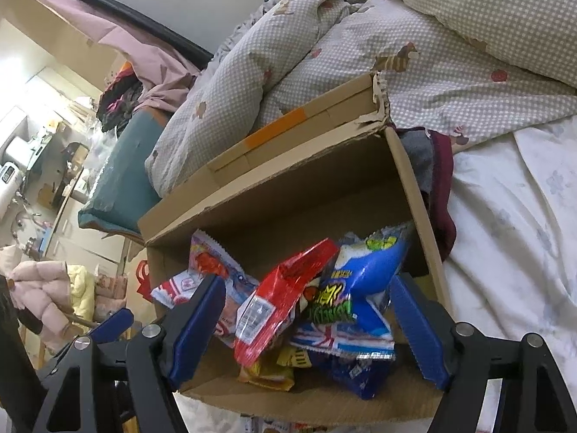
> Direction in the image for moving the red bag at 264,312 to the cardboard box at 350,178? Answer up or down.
up
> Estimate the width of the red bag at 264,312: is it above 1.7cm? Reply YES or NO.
YES
